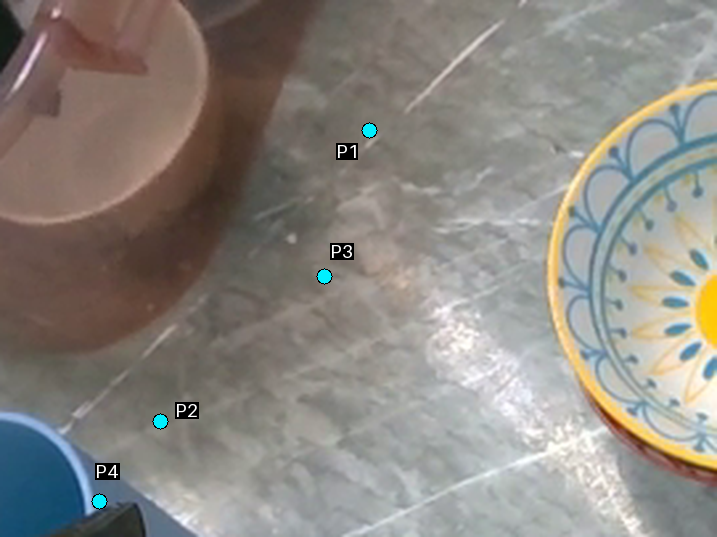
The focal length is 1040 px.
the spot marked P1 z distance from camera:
48.6 cm
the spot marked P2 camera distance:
45.4 cm
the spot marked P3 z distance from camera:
45.9 cm
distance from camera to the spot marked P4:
29.7 cm
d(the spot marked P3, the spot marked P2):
9.4 cm
